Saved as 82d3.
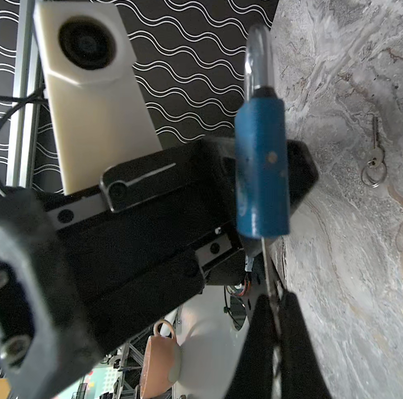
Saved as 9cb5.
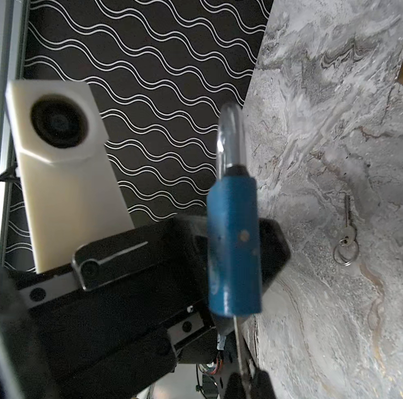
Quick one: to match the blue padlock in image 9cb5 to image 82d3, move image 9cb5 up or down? up
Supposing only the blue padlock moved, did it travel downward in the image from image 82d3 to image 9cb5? yes
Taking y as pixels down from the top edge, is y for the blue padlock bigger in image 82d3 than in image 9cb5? no
